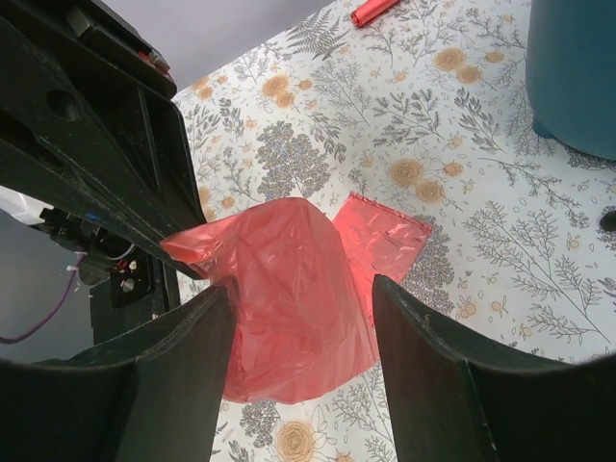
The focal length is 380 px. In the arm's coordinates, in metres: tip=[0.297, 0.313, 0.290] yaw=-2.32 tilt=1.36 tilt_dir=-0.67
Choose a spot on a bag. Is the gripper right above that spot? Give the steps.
Bag: pixel (298, 308)
Spot straight below the gripper: (316, 295)
Error right in the image ≈ -0.006 m
Error up in the image ≈ -0.007 m
Image right, in the arm's axes = (cos(yaw), sin(yaw)) = (cos(-2.32), sin(-2.32)) = (-0.681, -0.732)
Image up, in the arm's axes = (-sin(yaw), cos(yaw)) = (0.732, -0.681)
Move = error right × image right + error up × image up = -0.006 × (-0.681, -0.732) + (-0.007) × (0.732, -0.681) = (-0.001, 0.009) m
New position = tip + move = (0.297, 0.313) + (-0.001, 0.009) = (0.296, 0.322) m
Length of the move = √((-0.001)² + 0.009²) = 0.009 m
Lined up (within 0.02 m)? 0.009 < 0.02, so yes
